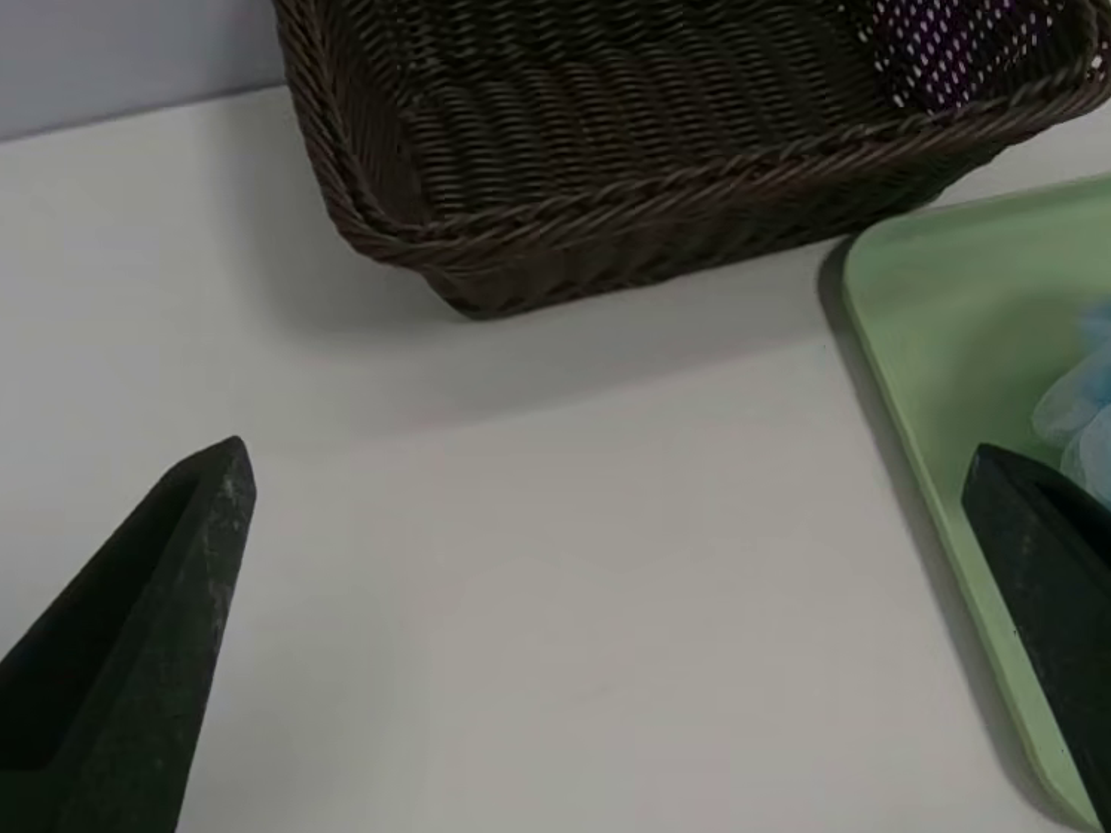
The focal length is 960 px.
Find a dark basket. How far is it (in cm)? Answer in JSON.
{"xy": [595, 125], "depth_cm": 46.3}
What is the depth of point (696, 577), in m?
0.378
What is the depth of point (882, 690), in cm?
35.7
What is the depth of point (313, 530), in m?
0.396
